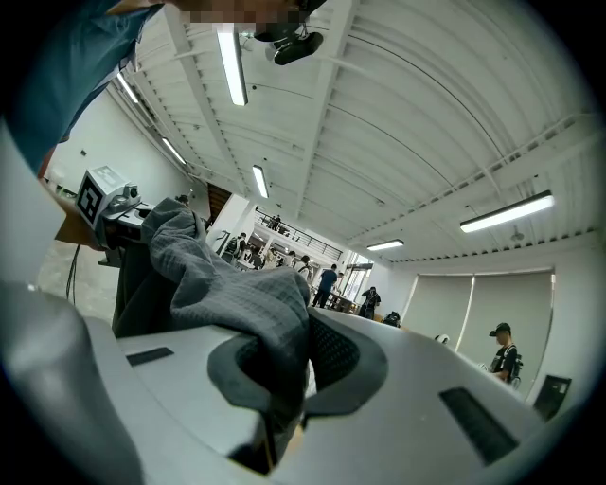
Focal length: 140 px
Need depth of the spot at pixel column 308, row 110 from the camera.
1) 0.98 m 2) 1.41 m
2)
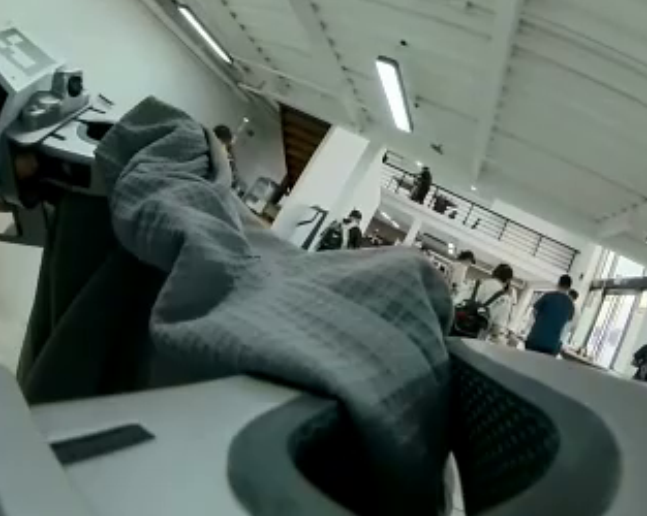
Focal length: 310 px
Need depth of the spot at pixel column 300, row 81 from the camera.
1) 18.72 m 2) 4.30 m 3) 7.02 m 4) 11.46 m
2)
